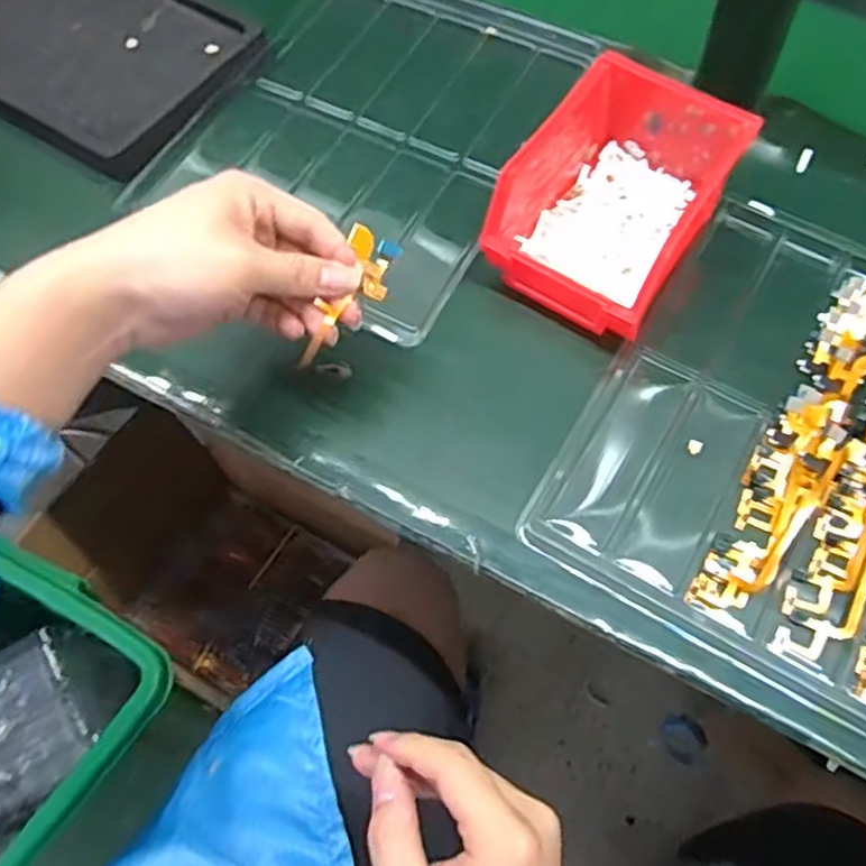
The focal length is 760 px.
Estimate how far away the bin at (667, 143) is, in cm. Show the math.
Edge pixels: (673, 78), (544, 307)
Actual span ≈ 15.6 cm
Apparent span = √((673 - 544)² + (307 - 78)²) = 263 px
Distance from the camera = focal length × actual span / apparent span = 760 × 15.6 / 263 = 45.1 cm
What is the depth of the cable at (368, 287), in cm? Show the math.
Edge pixels: (367, 227), (301, 369)
Actual span ≈ 8.0 cm
Apparent span = √((367 - 301)² + (369 - 227)²) = 157 px
Distance from the camera = focal length × actual span / apparent span = 760 × 8.0 / 157 = 38.7 cm
